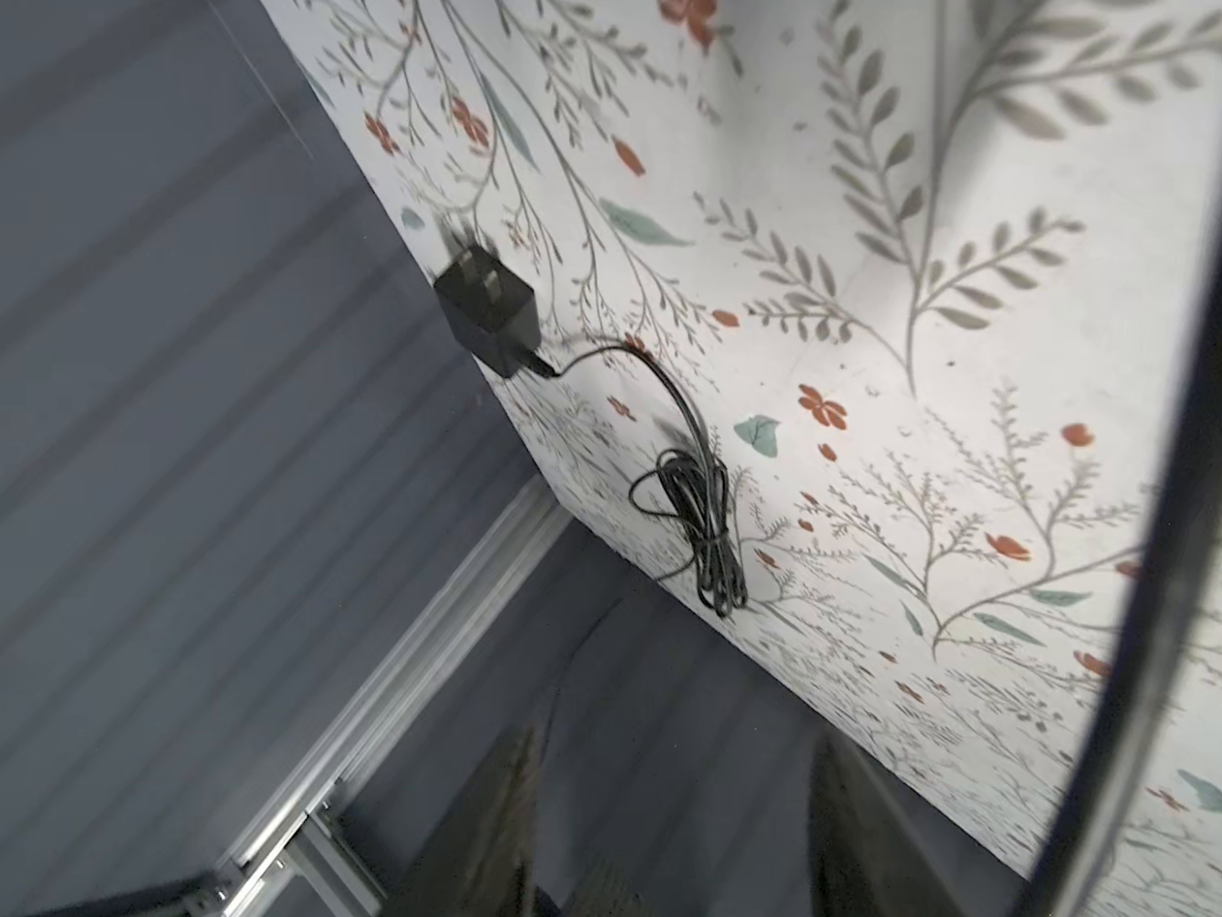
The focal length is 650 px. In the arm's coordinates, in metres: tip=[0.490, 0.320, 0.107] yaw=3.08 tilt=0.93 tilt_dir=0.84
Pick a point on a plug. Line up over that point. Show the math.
Plug: pixel (485, 297)
Where the gripper would land: (972, 311)
Offset right in the picture ~ -0.151 m
Offset up in the picture ~ -0.120 m (as if seen from straight overhead; perspective puts the point's pixel above the landing spot)
Picture right, in the arm's axes = (cos(yaw), sin(yaw)) = (cos(3.08), sin(3.08)) = (-0.998, 0.062)
Picture up, in the arm's axes = (-sin(yaw), cos(yaw)) = (-0.062, -0.998)
Move = offset right * picture right + offset up * picture up = -0.151 * (-0.998, 0.062) + (-0.120) * (-0.062, -0.998) = (0.158, 0.110) m
Target = tip + move = (0.490, 0.320) + (0.158, 0.110) = (0.648, 0.430) m
Length of the move = sqrt(0.158**2 + 0.110**2) = 0.193 m
Already lined up (within 0.02 m)? 0.193 >= 0.02, so no
